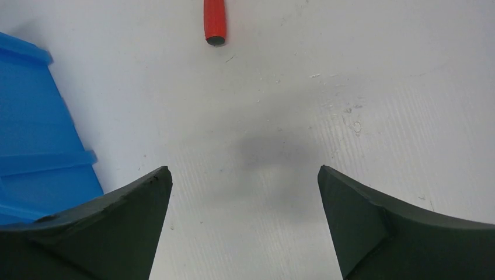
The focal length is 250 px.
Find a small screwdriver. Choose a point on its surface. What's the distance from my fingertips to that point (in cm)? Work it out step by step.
Where the fingertips would meet: pixel (245, 172), depth ≈ 14.9 cm
Small screwdriver: pixel (215, 23), depth ≈ 24.9 cm
Forward = object depth − fingertip depth = 24.9 − 14.9 = 10.0 cm
Right of the fingertips ≈ -3.1 cm
Down from the fingertips ≈ -13.6 cm
Distance = √(forward² + right² + down²) = √(10.0² + (-3.1)² + (-13.6)²) = 17.2 cm
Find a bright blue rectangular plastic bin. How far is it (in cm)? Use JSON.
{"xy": [35, 146], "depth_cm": 24.0}
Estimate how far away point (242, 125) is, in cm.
26.5
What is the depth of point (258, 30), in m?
0.260
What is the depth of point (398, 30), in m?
0.235
